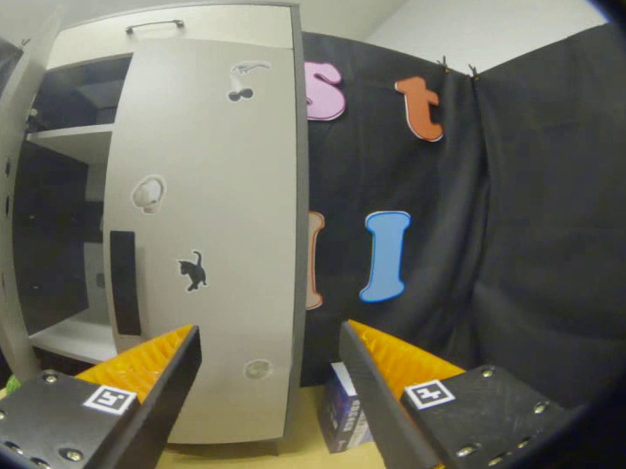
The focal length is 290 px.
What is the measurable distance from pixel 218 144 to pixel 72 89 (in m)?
0.481

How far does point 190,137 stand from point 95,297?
0.629 m

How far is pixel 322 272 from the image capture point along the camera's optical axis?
0.825 m

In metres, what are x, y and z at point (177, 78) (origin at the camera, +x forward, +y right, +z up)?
(0.364, -0.223, 0.304)

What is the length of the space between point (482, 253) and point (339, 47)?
0.963m

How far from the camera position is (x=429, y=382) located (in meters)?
0.083

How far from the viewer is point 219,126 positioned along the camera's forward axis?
0.390 m

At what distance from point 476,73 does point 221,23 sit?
1032 mm

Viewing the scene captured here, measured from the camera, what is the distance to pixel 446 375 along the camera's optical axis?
0.304ft

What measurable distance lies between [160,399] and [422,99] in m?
1.049

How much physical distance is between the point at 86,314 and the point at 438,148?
1.267 metres

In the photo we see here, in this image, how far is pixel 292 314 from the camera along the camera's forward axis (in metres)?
0.436

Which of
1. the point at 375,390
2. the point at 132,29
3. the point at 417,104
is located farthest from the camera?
the point at 417,104

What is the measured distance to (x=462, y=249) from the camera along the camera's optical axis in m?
0.848

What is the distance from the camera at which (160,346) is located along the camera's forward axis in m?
0.114

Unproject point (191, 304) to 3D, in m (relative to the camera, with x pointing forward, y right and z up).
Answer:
(0.399, -0.187, -0.131)

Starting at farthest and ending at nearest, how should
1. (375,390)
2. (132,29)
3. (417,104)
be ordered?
1. (417,104)
2. (132,29)
3. (375,390)

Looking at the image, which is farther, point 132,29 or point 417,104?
point 417,104

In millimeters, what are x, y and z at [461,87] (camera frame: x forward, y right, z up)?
(833, 618, 619)

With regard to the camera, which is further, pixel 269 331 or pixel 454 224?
pixel 454 224

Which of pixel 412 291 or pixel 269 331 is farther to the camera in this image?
pixel 412 291

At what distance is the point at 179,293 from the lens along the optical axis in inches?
15.48

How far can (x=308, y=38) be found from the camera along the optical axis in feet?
2.499
